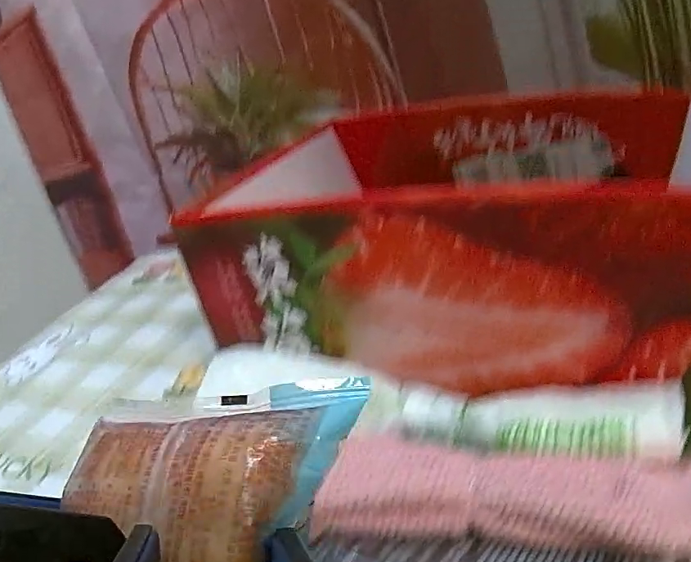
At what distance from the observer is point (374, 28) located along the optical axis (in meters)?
0.625

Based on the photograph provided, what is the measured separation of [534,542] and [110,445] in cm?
16.5

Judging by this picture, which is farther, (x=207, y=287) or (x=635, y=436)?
(x=207, y=287)

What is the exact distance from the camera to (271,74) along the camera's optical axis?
0.705 metres

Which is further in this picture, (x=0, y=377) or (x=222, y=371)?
(x=0, y=377)

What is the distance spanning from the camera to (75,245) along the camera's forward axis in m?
1.109

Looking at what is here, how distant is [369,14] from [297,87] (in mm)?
132

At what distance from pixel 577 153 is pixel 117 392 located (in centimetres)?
40.9

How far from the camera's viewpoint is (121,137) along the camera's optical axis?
902 millimetres

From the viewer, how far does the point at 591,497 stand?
21.3 centimetres

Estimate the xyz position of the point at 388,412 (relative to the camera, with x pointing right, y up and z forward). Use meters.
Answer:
(0.022, -0.064, 0.296)

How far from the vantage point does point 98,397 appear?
45.1 centimetres

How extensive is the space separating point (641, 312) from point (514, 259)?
0.209ft

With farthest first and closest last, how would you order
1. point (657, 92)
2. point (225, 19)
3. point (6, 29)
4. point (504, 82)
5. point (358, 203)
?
point (6, 29) → point (225, 19) → point (504, 82) → point (657, 92) → point (358, 203)

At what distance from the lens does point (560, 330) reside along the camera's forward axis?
278 millimetres

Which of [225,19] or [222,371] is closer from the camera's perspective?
[222,371]

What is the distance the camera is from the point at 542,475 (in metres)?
0.227

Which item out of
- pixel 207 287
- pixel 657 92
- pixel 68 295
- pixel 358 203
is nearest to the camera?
pixel 358 203

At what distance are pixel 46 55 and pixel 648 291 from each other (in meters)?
0.970

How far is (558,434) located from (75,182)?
3.226 ft

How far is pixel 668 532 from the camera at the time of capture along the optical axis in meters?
0.195

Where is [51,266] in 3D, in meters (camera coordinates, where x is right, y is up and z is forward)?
(-0.628, 0.048, 1.215)

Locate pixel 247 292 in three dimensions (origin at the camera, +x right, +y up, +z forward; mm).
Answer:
(-57, -6, 352)
